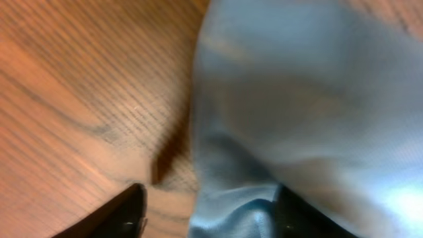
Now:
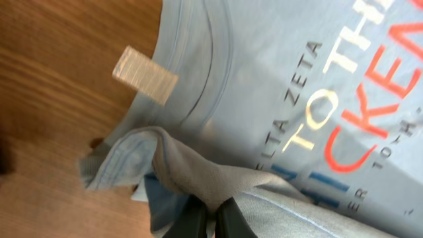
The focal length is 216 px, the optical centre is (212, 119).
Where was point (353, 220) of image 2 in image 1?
out of view
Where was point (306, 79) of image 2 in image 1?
out of view
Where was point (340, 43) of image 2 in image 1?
out of view
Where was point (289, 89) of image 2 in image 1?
out of view
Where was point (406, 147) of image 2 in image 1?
out of view
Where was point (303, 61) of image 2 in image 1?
out of view
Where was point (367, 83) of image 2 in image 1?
out of view
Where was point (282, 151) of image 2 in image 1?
out of view
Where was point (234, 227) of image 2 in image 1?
on the gripper
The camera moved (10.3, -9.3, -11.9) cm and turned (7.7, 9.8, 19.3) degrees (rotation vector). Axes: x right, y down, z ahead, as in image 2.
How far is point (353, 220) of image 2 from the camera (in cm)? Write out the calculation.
Match in image 1: out of view, so can't triangulate
Depth ≈ 25.0 cm
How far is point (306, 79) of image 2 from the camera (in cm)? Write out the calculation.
Match in image 1: out of view, so can't triangulate
Depth ≈ 20.1 cm
